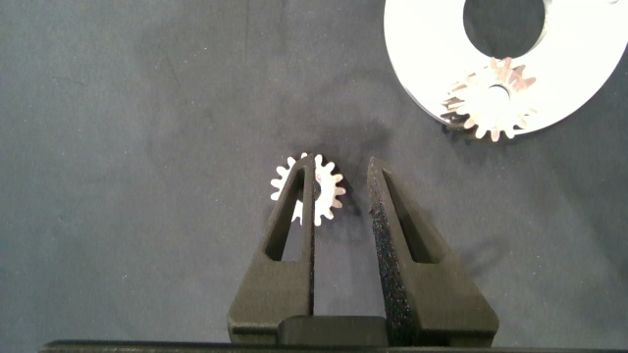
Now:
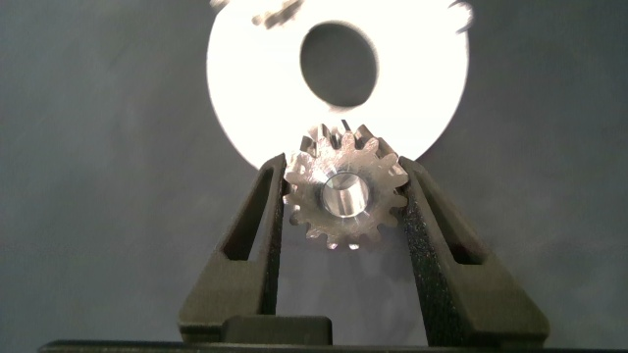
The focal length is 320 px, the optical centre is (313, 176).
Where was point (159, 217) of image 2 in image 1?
[305, 145]
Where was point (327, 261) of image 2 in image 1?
[460, 208]
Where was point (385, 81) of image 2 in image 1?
[547, 33]
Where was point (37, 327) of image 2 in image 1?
[173, 240]
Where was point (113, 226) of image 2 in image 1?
[259, 150]
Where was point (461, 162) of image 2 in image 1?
[609, 122]
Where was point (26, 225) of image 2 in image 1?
[179, 140]
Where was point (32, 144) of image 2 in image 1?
[198, 63]
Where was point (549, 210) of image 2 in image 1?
out of view
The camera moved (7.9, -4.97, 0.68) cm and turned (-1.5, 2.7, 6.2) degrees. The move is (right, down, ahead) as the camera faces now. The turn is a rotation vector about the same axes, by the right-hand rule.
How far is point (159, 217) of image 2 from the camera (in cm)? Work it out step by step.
Match in image 1: (305, 145)
Lens distortion: small
Corrected for the turn = (305, 145) rotated by (1.5, -2.7, -6.2) degrees = (286, 138)
Shift in x = 286 - 159 = 127 px
Pixels from centre = 286 - 313 = -27 px
Depth = (focal length * move right - pixels from centre * move ahead) / shift = (320 * 7.9 - (-27) * 0.68) / 127 = (2528 - (-18.36)) / 127 = 2546.36 / 127 = 20.1 cm
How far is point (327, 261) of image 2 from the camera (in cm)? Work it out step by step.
Match in image 1: (460, 208)
Lens distortion: small
Corrected for the turn = (460, 208) rotated by (1.5, -2.7, -6.2) degrees = (444, 184)
Shift in x = 444 - 327 = 117 px
Pixels from centre = 444 - 313 = 131 px
Depth = (focal length * move right - pixels from centre * move ahead) / shift = (320 * 7.9 - 131 * 0.68) / 117 = (2528 - 89.08) / 117 = 2438.92 / 117 = 20.8 cm
